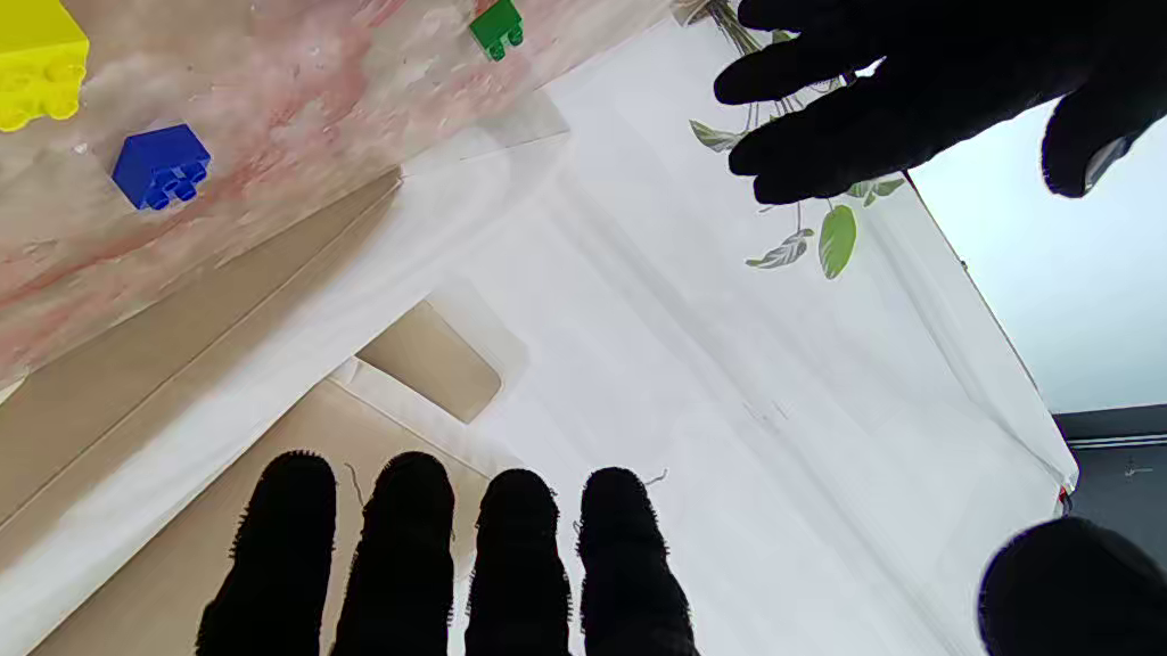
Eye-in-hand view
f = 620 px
Taking the blue brick seen at <159, 166> as the reference, is the yellow brick seen at <9, 59> farther or closer from the camera's point of view?
Answer:
closer
Hey, quick question: would the blue brick seen at <159, 166> be narrow enough for the gripper if the fingers open to 3 cm? (yes/no)
Answer:
no
In which direction, left or right, would the yellow brick seen at <9, 59> need to slide to be horizontally centred in this wrist-camera image?
Answer:
right
Left or right: in which direction does the blue brick seen at <159, 166> need to move to be horizontally centred, with the camera kept still?
Answer:
right
